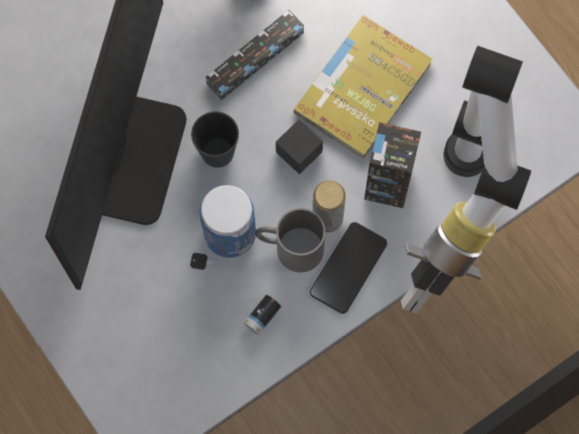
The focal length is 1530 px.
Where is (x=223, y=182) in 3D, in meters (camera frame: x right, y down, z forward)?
(-0.112, -0.060, 2.611)

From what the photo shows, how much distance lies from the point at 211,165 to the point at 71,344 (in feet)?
1.260

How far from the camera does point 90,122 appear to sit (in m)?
2.250

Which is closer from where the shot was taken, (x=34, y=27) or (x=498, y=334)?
(x=34, y=27)

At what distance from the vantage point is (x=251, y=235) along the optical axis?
251.3 cm

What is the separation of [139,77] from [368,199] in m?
0.438

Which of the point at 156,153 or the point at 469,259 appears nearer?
the point at 469,259

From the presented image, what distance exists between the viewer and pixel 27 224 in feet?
8.502

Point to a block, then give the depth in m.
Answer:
[298,146], 2.568 m

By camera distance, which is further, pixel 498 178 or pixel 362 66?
pixel 362 66

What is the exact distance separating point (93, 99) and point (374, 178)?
50.0 cm

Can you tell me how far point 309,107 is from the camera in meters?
2.624

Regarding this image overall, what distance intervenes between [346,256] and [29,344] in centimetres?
112.1

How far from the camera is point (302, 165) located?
258.5cm

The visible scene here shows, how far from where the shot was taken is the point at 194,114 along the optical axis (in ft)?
8.680

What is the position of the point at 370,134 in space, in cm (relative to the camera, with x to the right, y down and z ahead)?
(13.9, -14.2, 261.0)

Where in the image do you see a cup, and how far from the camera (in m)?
(215, 137), 2.628 m

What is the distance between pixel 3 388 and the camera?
3.400 meters

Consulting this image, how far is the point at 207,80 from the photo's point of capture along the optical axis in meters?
2.635
